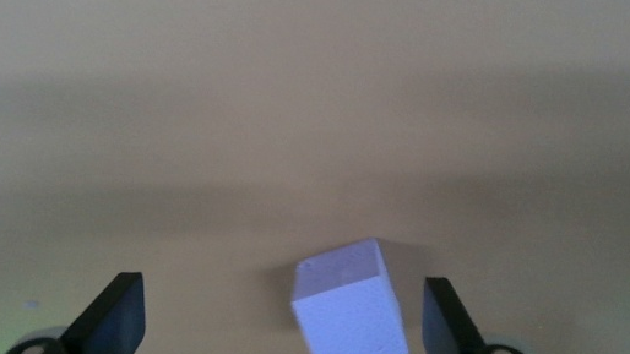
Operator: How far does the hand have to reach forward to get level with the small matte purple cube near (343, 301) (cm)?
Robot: about 12.5 cm
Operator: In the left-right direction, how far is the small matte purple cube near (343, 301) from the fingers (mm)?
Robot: right by 29 mm
